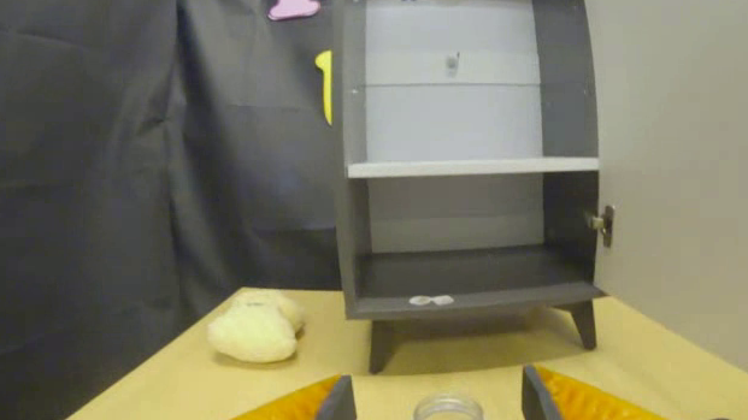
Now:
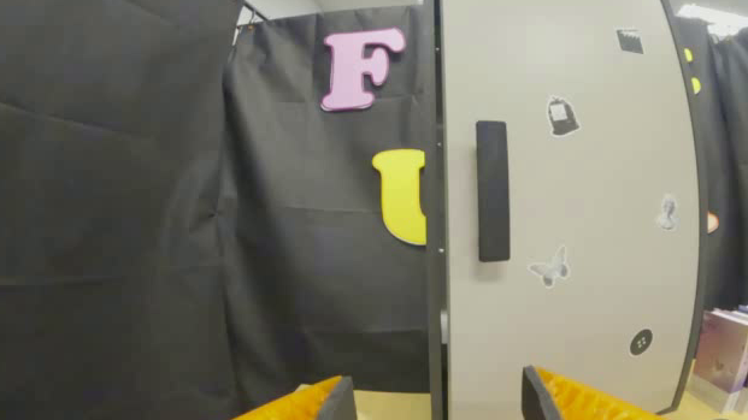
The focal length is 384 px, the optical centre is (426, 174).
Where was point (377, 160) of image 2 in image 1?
[320, 60]
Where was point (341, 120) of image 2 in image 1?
[287, 27]
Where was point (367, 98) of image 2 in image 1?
[313, 6]
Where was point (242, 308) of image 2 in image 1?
[189, 213]
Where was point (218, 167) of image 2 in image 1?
[169, 76]
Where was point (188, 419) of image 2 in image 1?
[136, 333]
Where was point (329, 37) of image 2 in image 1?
out of view
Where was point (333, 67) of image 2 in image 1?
out of view
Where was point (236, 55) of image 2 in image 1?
out of view
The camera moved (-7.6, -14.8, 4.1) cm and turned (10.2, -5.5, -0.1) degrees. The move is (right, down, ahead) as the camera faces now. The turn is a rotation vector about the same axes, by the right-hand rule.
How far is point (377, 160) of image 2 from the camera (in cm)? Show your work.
Match in image 1: (320, 60)
Lens distortion: too large to triangulate
Estimated depth ≈ 119.4 cm
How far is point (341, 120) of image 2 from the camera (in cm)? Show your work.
Match in image 1: (287, 27)
Lens distortion: too large to triangulate
Estimated depth ≈ 125.1 cm
